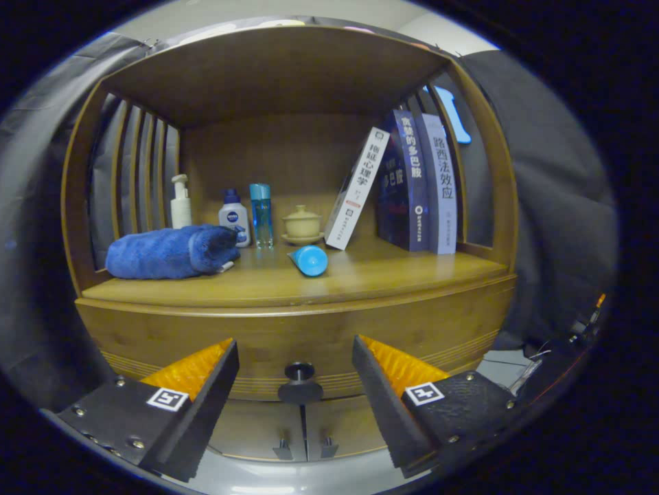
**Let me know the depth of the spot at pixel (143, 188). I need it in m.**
0.291

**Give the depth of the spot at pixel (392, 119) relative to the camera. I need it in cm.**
31.6

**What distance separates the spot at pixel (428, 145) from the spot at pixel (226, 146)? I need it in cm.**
44.2

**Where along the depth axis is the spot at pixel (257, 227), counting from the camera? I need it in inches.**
16.9

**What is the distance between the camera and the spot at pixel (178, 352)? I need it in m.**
0.155

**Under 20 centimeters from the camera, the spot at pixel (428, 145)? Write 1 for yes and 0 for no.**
0

